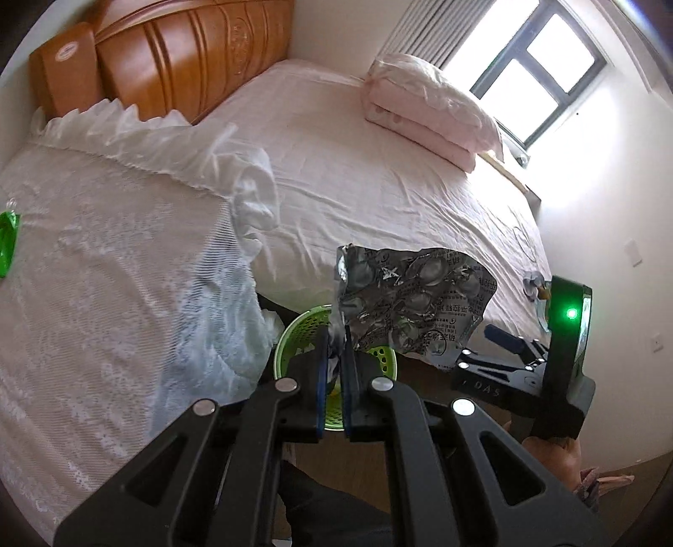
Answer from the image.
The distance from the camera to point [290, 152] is 30.4 inches.
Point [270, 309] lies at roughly 26.7 inches from the camera.
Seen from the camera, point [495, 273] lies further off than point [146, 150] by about 26.2 inches.
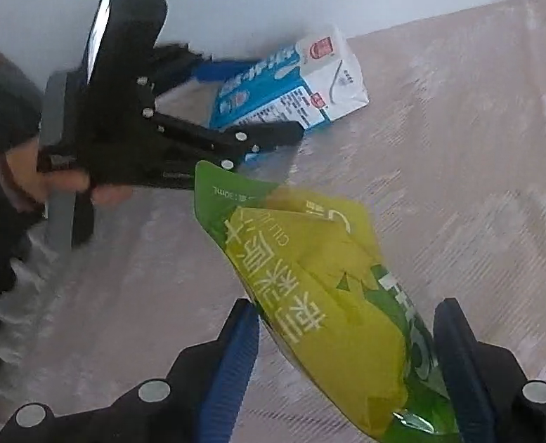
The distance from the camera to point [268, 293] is 4.4 inches.
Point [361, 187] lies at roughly 10.4 inches from the camera.
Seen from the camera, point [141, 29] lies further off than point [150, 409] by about 4.9 inches.
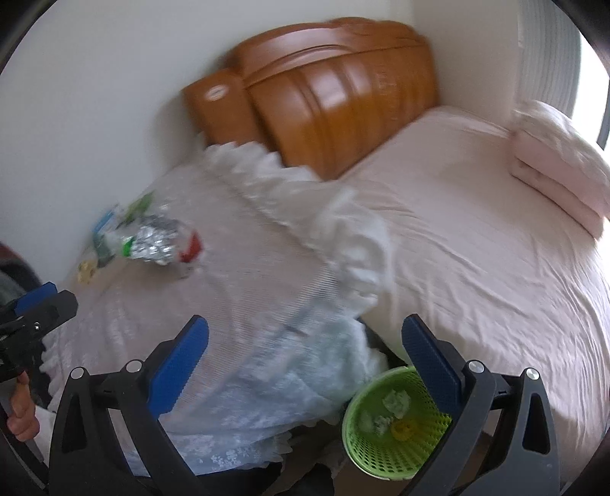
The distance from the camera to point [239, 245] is 12.2 inches.
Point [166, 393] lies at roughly 2.6 inches from the camera.
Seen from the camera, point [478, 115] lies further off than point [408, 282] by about 18.5 inches.
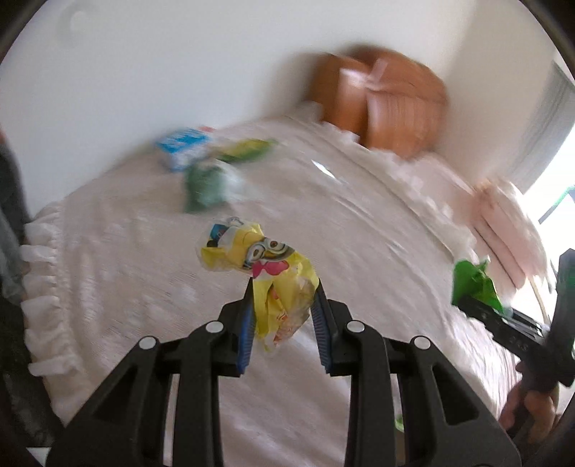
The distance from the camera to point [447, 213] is 14.4 inches.
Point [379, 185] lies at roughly 15.6 inches from the camera.
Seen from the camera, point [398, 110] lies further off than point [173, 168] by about 12.3 inches.
